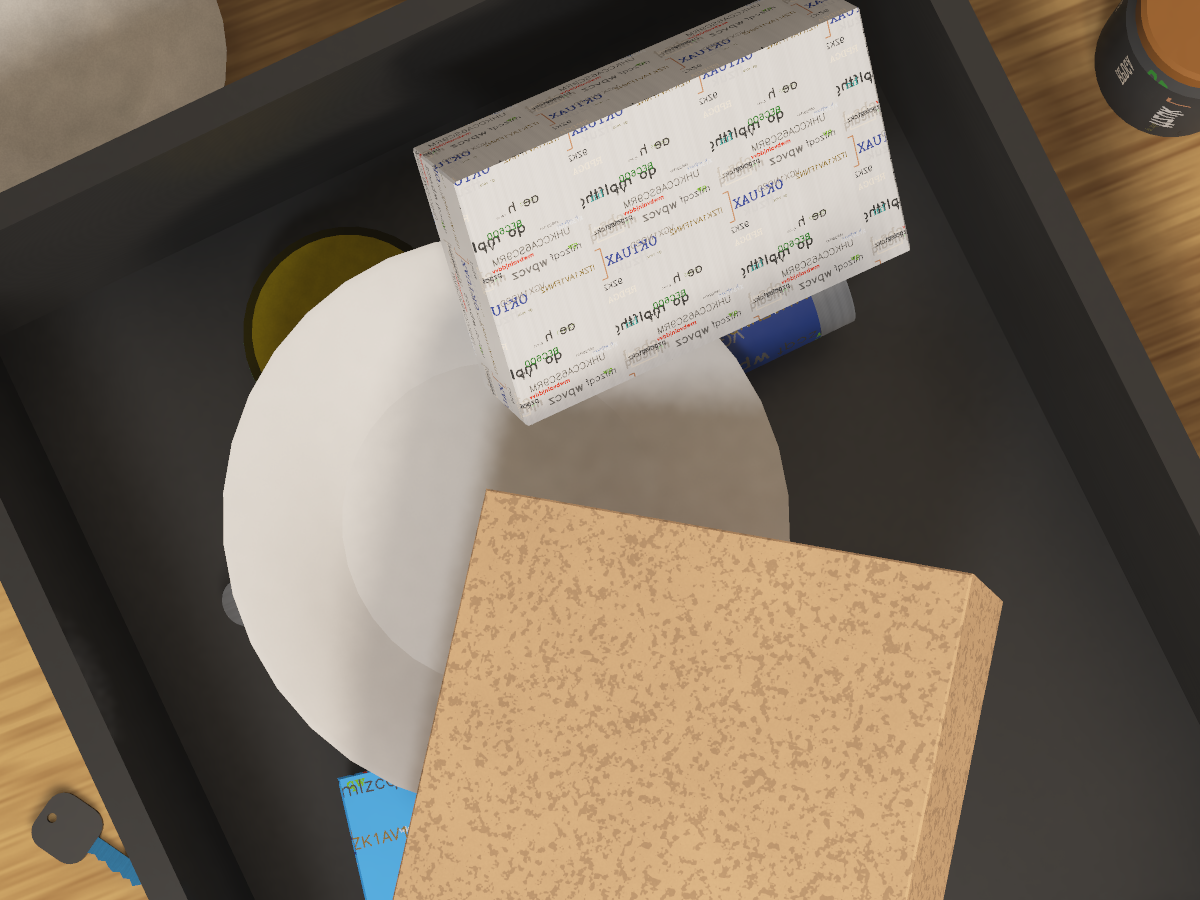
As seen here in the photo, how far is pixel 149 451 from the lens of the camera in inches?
48.36

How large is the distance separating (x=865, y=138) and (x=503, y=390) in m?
0.162

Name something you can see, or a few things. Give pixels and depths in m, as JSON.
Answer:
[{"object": "key", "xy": [78, 835], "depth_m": 1.213}]

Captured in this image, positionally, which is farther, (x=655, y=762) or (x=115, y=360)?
(x=115, y=360)

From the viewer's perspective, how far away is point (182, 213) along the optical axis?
46.24 inches

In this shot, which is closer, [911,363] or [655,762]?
[655,762]

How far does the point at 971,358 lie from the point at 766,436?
128mm

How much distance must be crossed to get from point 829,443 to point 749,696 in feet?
0.753

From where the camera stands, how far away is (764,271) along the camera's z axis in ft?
3.631

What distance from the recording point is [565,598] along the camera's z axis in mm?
1048

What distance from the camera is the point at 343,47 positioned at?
42.29 inches

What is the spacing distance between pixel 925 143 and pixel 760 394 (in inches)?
4.81

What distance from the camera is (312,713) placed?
1.092 meters

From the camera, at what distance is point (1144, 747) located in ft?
3.993

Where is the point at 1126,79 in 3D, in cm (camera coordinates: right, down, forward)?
(21.0, -14.8, 119.4)

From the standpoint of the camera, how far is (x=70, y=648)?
3.458 feet

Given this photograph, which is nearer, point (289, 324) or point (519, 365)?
point (519, 365)

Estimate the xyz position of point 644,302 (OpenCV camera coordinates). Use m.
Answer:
(0.016, -0.054, 1.090)
